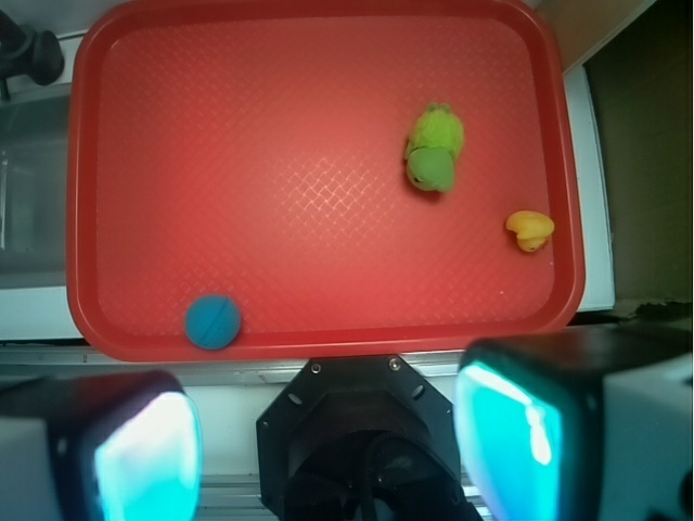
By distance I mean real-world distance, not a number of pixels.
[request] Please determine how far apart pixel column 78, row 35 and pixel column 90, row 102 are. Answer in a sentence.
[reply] It comes to 9.4 centimeters.
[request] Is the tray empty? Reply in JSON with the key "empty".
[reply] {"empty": false}
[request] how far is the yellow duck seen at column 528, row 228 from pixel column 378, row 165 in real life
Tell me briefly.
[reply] Best guess: 13.7 centimeters.
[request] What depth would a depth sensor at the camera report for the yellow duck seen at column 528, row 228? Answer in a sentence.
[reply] The depth is 29.4 centimeters.
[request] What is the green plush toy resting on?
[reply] The green plush toy is resting on the tray.
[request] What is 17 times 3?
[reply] Fifty-one
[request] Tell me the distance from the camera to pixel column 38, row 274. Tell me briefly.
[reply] Close to 31.9 centimeters.
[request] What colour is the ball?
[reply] The ball is blue.
